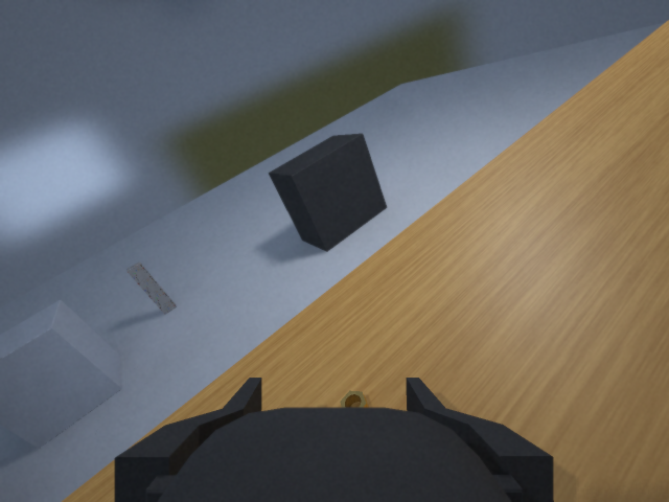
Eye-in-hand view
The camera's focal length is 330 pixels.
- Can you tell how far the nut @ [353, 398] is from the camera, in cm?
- About 17 cm.
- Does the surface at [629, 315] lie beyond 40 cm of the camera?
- No.
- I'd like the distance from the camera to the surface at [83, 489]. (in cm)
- About 20 cm.
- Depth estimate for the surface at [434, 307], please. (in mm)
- About 211 mm.
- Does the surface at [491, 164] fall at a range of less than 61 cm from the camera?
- Yes.
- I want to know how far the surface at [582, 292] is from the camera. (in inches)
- About 7 in.
